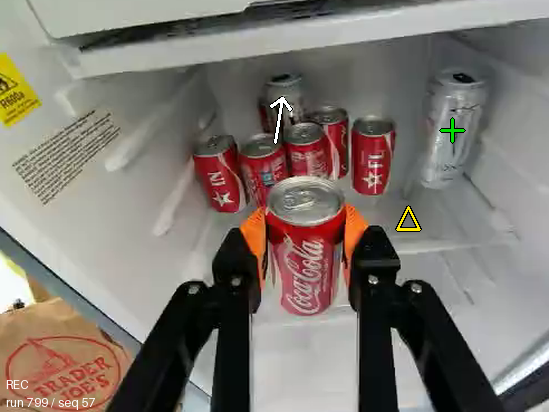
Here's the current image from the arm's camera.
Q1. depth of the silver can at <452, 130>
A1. 32.1cm.

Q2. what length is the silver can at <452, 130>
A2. 15.4cm.

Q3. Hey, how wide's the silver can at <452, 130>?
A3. 5.5cm.

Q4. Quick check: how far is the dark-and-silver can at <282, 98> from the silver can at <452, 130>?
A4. 21.8cm.

